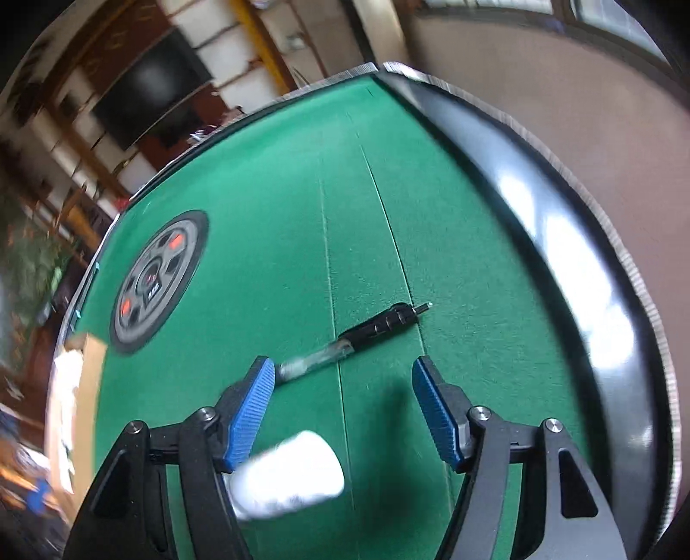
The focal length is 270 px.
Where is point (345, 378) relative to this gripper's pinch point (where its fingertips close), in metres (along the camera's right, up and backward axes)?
(0.000, -0.011, -0.010)

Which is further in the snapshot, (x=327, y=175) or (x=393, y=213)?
(x=327, y=175)

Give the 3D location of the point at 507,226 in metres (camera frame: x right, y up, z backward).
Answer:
(0.108, 0.042, -0.148)

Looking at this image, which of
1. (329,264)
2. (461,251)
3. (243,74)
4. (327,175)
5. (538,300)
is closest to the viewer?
(538,300)

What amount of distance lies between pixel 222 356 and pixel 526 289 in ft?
0.671

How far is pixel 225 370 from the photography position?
0.554 ft

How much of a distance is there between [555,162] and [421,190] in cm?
11.9

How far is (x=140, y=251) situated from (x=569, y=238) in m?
0.535

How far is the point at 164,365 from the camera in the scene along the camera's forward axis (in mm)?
194

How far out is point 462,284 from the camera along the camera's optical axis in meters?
0.142

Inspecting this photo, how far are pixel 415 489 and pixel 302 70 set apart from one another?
7.902 feet

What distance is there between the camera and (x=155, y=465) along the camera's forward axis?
55 millimetres

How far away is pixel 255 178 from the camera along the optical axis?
0.996 ft

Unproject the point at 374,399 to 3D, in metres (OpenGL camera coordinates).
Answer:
(0.016, -0.056, -0.127)

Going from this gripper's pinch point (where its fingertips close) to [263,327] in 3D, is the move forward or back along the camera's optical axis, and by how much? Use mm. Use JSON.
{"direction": "forward", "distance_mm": 47}

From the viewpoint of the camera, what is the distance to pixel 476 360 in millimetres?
118

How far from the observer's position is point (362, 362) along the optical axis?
14.0 cm

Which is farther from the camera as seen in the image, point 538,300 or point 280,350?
point 280,350

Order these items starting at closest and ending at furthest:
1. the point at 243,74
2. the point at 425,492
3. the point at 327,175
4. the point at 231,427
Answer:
the point at 231,427, the point at 425,492, the point at 327,175, the point at 243,74

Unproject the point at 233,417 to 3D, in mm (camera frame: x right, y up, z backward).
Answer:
(-35, -41, -73)

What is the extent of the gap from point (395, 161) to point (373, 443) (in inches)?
8.87

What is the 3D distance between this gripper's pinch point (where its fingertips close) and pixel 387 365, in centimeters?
2.3

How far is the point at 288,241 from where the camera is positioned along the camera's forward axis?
21.3 centimetres

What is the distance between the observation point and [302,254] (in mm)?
199

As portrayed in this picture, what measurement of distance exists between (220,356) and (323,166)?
0.689 ft

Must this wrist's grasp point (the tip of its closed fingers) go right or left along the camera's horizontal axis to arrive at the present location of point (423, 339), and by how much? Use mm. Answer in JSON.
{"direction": "right", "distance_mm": 41}
